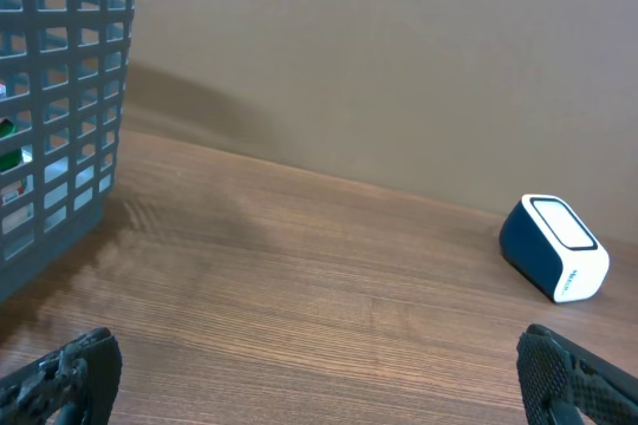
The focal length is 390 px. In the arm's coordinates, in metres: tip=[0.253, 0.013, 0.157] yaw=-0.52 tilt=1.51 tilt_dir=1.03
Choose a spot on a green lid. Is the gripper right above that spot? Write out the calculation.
Green lid: pixel (10, 159)
Spot straight below the gripper: below the picture
Offset right in the picture ≈ -0.188 m
Offset up in the picture ≈ 0.162 m
Picture right, in the arm's axes = (cos(yaw), sin(yaw)) = (cos(-0.52), sin(-0.52)) = (0.868, -0.497)
Picture up, in the arm's axes = (-sin(yaw), cos(yaw)) = (0.497, 0.868)
Move = offset right × picture right + offset up × picture up = -0.188 × (0.868, -0.497) + 0.162 × (0.497, 0.868) = (-0.083, 0.234) m
New position = tip + move = (0.253, 0.013) + (-0.083, 0.234) = (0.170, 0.247) m
Distance to move = √((-0.083)² + 0.234²) = 0.248 m
Lined up (within 0.02 m)? 0.248 ≥ 0.02, so no
